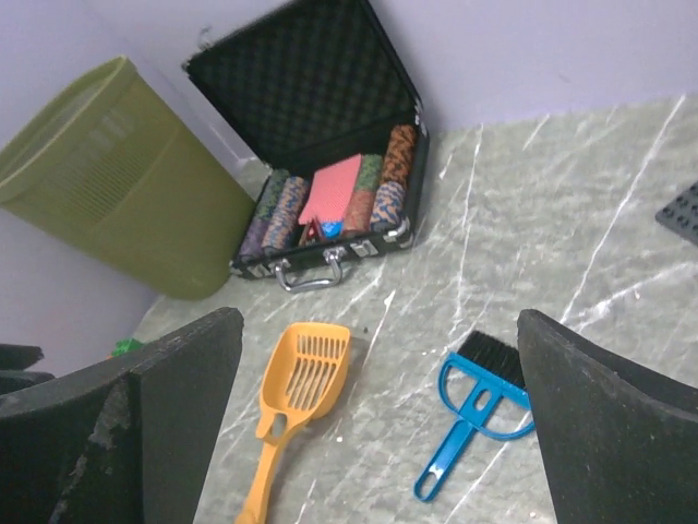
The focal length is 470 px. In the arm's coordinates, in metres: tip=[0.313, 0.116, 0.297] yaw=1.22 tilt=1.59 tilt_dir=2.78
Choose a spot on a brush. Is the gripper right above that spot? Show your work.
Brush: at (484, 359)
Going straight down, the gripper lands at: (581, 520)
Gap right in the picture ≈ -0.053 m
Gap up in the picture ≈ 0.140 m
Picture right, in the arm's axes = (cos(yaw), sin(yaw)) = (cos(1.22), sin(1.22)) = (0.344, 0.939)
Picture up, in the arm's axes = (-sin(yaw), cos(yaw)) = (-0.939, 0.344)
Move = gap right × picture right + gap up × picture up = -0.053 × (0.344, 0.939) + 0.140 × (-0.939, 0.344) = (-0.150, -0.002) m
Goal = tip + move = (0.313, 0.116) + (-0.150, -0.002) = (0.163, 0.114) m
Length of the move = √((-0.150)² + (-0.002)²) = 0.150 m
Lined up (within 0.02 m)? 0.150 ≥ 0.02, so no
